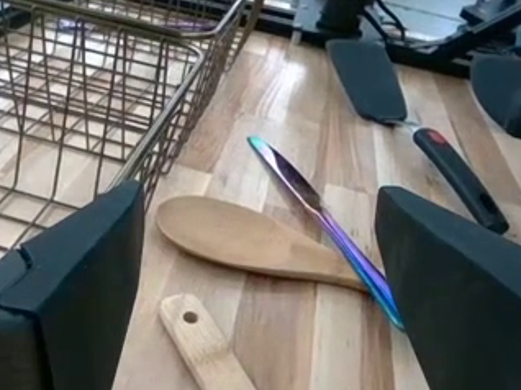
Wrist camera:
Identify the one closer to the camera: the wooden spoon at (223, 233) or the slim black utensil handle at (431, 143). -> wooden spoon
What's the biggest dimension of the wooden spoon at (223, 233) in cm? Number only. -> 13.5
